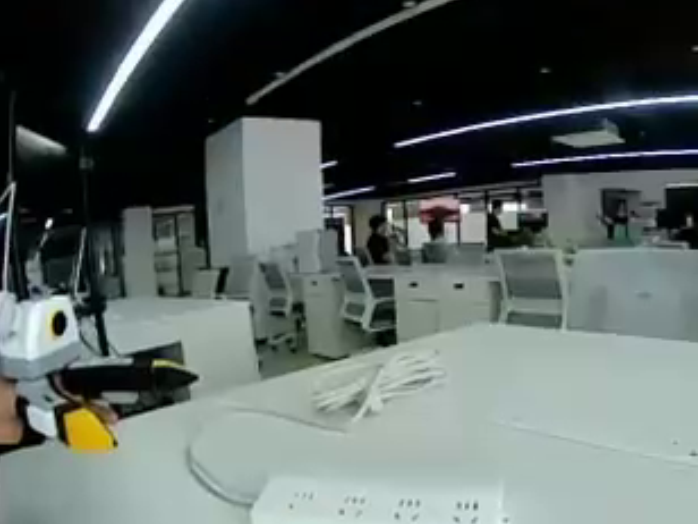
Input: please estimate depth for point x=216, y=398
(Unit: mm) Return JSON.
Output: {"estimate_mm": 779}
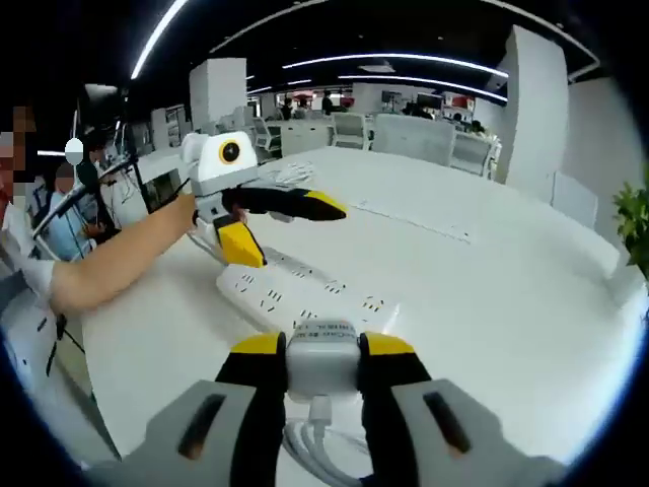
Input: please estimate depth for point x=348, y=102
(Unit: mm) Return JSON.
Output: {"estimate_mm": 4652}
